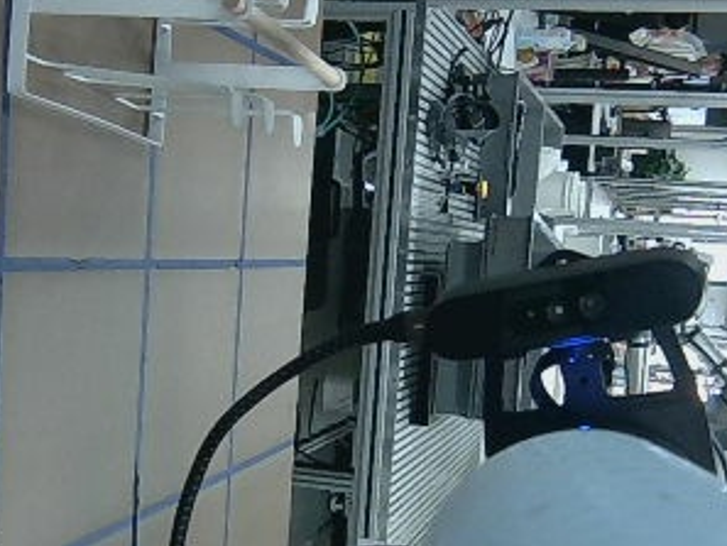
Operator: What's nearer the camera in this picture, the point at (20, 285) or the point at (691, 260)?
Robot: The point at (691, 260).
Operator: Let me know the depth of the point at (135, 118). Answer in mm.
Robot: 1003 mm.
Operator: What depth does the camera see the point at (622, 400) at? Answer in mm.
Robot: 367 mm.
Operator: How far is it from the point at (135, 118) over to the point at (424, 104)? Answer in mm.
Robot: 1166 mm.
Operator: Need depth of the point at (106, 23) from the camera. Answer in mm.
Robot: 939 mm.
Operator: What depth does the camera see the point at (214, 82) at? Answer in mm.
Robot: 963 mm.
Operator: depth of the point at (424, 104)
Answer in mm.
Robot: 2114 mm.
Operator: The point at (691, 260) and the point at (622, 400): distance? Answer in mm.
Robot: 50 mm.
